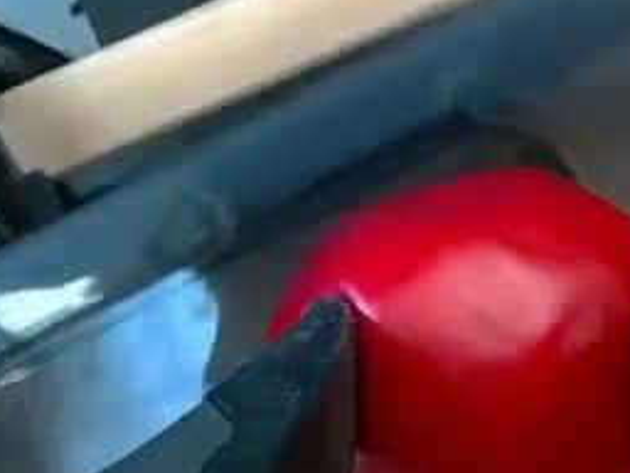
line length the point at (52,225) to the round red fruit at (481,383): 10 cm
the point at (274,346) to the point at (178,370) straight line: 11 cm
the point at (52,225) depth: 16 cm
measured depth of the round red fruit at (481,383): 10 cm
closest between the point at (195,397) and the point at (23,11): the point at (195,397)
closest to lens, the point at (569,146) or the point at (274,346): the point at (274,346)
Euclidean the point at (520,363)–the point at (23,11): 108 cm
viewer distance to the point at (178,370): 19 cm
